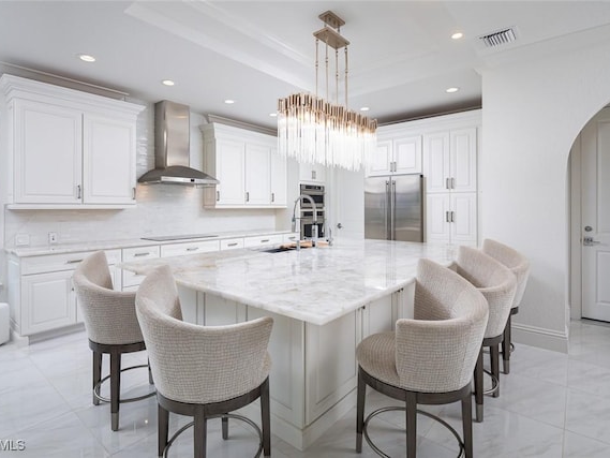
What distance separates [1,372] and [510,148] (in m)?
4.74

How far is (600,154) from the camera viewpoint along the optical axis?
390cm

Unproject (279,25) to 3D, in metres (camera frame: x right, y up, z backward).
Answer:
(-0.22, 1.73, -2.98)

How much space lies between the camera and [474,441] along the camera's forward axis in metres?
1.95

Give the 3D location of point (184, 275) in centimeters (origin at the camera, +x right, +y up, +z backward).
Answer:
(-72, -27, -207)

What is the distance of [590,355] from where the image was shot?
3096 mm

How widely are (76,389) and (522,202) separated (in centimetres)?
399

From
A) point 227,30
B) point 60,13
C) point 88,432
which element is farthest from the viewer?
point 227,30

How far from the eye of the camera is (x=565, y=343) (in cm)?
316

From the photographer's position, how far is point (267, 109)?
496 centimetres

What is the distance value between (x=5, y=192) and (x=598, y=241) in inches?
245

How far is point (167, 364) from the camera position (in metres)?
1.27

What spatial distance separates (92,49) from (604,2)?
3.98 m

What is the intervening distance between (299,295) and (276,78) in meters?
2.90

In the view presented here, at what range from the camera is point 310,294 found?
5.29 feet

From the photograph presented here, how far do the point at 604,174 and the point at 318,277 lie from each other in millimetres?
3758

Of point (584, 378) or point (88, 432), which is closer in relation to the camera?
point (88, 432)

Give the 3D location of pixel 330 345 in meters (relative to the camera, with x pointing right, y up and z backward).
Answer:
(0.15, -0.67, -2.03)

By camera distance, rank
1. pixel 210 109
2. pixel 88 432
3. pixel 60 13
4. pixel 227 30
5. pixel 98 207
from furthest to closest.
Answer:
pixel 210 109 > pixel 98 207 > pixel 227 30 > pixel 60 13 > pixel 88 432

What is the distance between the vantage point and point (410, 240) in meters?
5.00

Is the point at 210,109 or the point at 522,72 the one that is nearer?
the point at 522,72

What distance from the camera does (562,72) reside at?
3.12 m

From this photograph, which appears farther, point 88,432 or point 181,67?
point 181,67
